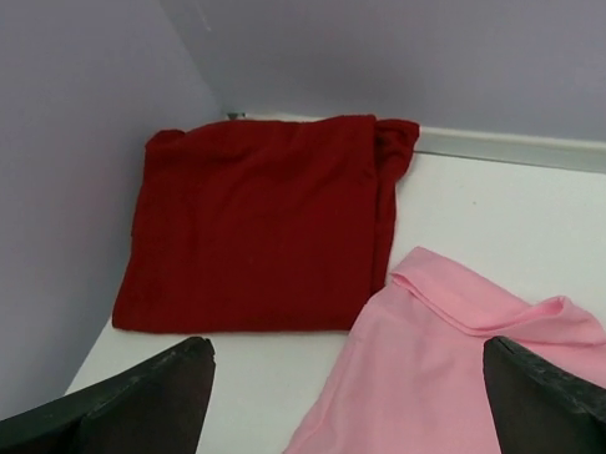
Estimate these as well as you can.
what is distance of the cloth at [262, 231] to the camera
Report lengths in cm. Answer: 42.5 cm or so.
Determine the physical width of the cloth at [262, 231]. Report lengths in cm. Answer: My estimate is 24.8 cm.
